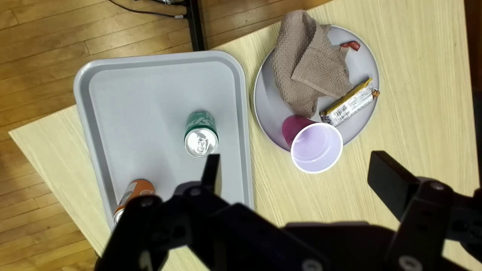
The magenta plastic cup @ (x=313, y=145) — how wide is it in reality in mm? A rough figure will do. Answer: 101 millimetres
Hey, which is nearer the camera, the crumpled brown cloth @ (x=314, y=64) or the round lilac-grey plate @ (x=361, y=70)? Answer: the crumpled brown cloth
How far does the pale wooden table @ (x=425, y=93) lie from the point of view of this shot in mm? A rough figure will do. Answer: 605 millimetres
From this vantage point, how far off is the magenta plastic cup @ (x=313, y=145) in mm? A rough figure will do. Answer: 540 millimetres
